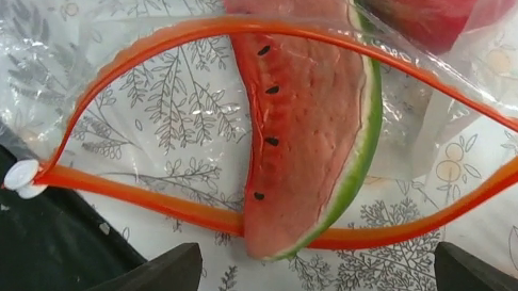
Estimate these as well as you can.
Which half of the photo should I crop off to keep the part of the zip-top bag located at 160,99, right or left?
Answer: right
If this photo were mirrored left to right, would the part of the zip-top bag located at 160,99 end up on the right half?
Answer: yes
